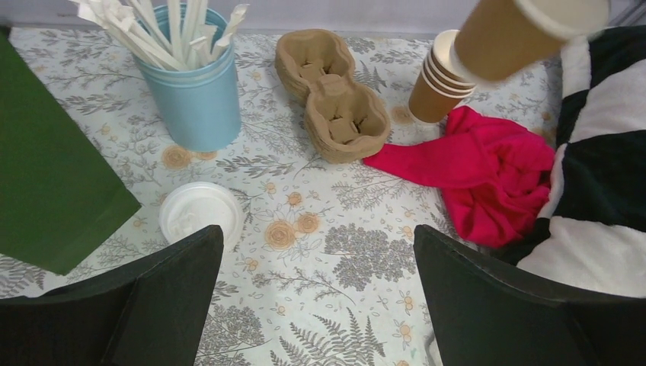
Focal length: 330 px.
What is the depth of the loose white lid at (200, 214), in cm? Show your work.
True size ≈ 9.8 cm
Edge pixels: (160, 207), (244, 222)
Apparent size = √((244 - 160)² + (222 - 207)²) = 85 px
Depth = focal length × true size / apparent size = 330 × 9.8 / 85 = 38.0 cm
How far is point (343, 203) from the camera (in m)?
0.468
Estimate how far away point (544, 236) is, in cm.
41.8
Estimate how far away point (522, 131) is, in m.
0.511
